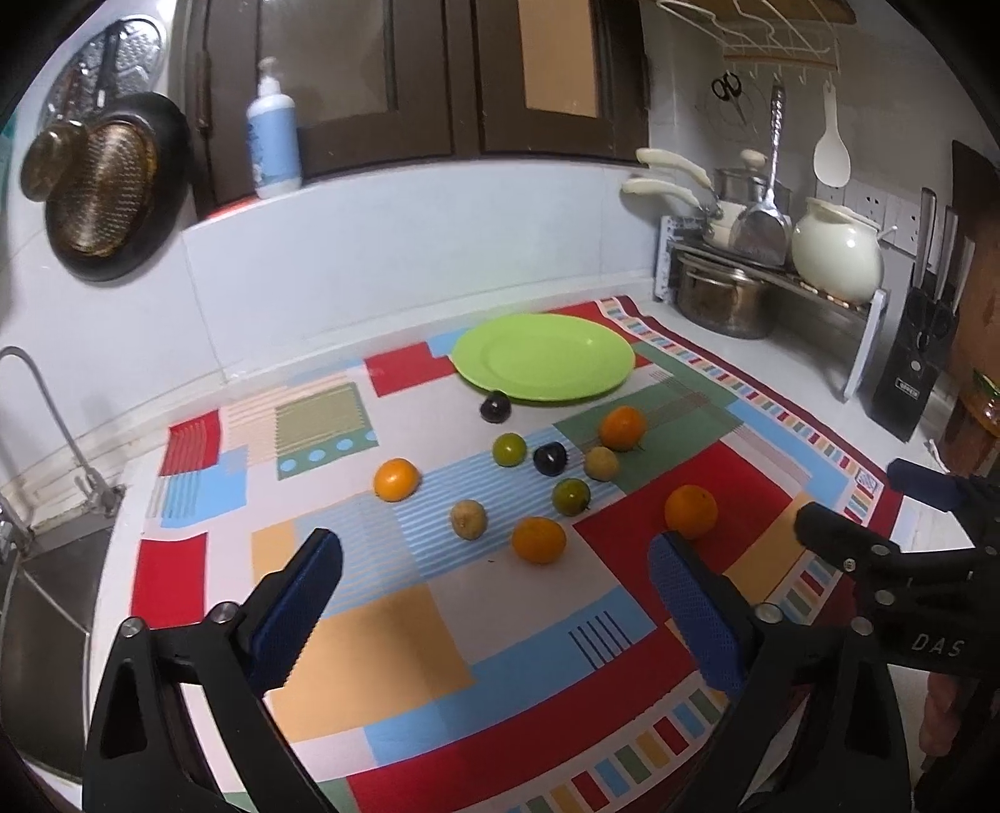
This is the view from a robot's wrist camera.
Prompt: Relative position in the image: is the small orange at (689, 509) right or left of the smaller orange fruit at (397, 478)?
Response: right

Prompt: To reach the green plate at (536, 357), which is stationary, would the smaller orange fruit at (397, 478) move closer to the camera or farther from the camera?
Response: farther

Prompt: Hey, can you tell me whether the green plate at (536, 357) is closer to the camera or farther from it than the small orange at (689, 509)?
Response: farther

Prompt: Is the width of the smaller orange fruit at (397, 478) small enough for fingers that open to 26 mm? Yes or no?
Response: no

Prompt: In camera terms, the target is the small orange at (689, 509): what left/right, up/down and forward/back move should the dark fruit at (550, 458) make to get there? I need it in millimetres.
Response: right 88 mm, down 31 mm and back 67 mm

Prompt: Which direction, right or left, gets the green plate at (536, 357) over to the small orange at (689, 509)?
Response: right

